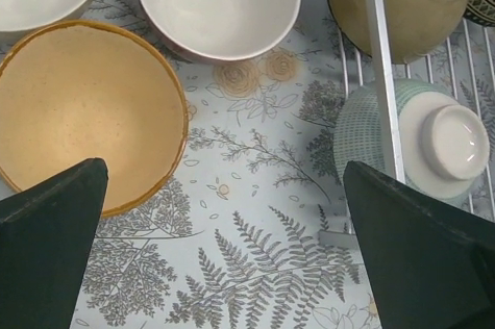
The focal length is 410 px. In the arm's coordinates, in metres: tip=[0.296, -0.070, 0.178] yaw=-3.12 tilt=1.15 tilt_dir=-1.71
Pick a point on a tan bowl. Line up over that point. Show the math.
Tan bowl: at (82, 90)
Going straight down, the gripper lands at: (156, 196)
Error right in the picture ≈ -0.056 m
Error up in the picture ≈ 0.068 m
Picture right, in the arm's axes = (cos(yaw), sin(yaw)) = (cos(-3.12), sin(-3.12)) = (-1.000, -0.022)
Picture up, in the arm's axes = (-sin(yaw), cos(yaw)) = (0.022, -1.000)
Move = error right × picture right + error up × picture up = -0.056 × (-1.000, -0.022) + 0.068 × (0.022, -1.000) = (0.057, -0.067) m
Goal = tip + move = (0.296, -0.070) + (0.057, -0.067) = (0.353, -0.137) m
Length of the move = √(0.057² + (-0.067)²) = 0.088 m
Lined up before the move (within 0.02 m)? 0.088 ≥ 0.02, so no
